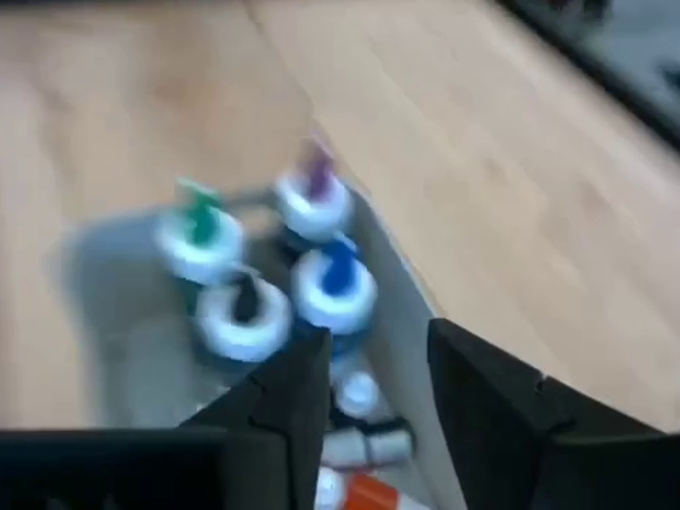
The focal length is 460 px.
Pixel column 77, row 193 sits 30 cm from the camera.
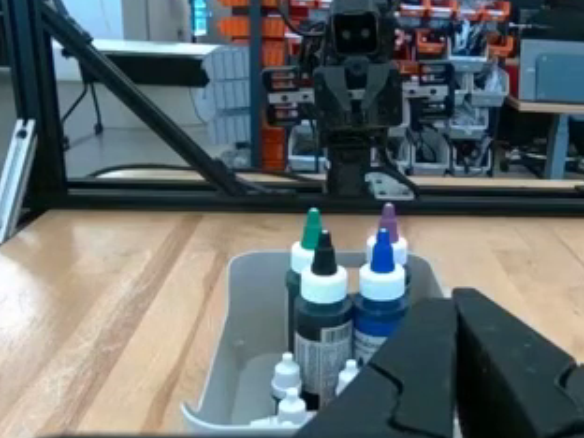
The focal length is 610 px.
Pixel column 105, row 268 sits 61 cm from the camera.
